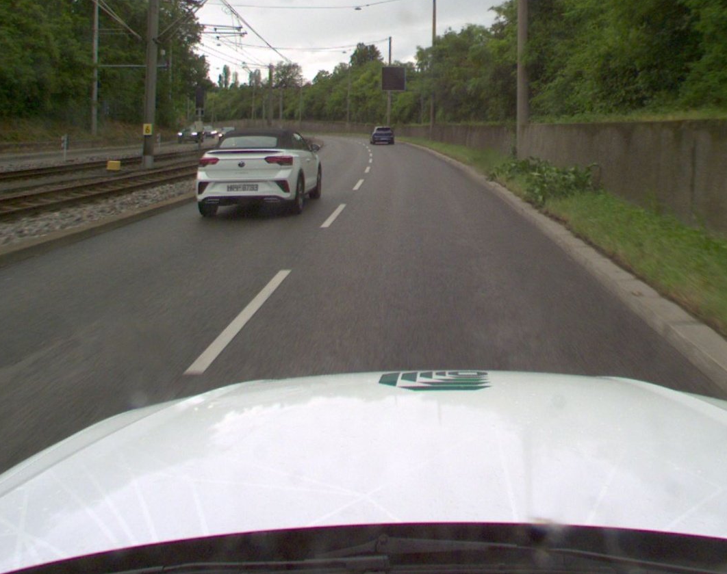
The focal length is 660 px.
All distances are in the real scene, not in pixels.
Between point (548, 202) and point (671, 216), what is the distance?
284cm

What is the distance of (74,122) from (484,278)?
46.9 metres

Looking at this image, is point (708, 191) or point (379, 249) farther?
point (379, 249)

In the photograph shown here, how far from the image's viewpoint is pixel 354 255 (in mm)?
8088

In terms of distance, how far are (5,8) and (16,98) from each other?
5.67m

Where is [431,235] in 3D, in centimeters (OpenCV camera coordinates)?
(98, -71, 931)

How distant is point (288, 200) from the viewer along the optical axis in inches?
428

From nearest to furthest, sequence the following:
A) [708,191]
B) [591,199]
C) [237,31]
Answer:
[708,191]
[591,199]
[237,31]

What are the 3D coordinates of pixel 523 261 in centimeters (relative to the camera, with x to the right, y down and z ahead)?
(180, -27, 740)

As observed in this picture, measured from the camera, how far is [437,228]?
9862 mm

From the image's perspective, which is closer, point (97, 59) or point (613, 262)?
point (613, 262)

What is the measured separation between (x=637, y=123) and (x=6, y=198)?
39.9 feet

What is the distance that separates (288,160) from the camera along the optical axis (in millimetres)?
10937

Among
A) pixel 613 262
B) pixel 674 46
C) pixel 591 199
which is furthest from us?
pixel 674 46

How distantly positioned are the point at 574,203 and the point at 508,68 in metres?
15.0

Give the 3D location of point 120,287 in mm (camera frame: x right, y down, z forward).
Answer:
(-2311, -48, 6886)

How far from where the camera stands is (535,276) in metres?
6.77

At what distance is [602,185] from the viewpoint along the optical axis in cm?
1138

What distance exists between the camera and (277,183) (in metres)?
10.6

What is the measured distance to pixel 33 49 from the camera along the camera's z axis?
40447 millimetres

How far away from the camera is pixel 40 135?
41203mm

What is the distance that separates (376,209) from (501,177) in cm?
474

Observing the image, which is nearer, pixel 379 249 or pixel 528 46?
pixel 379 249
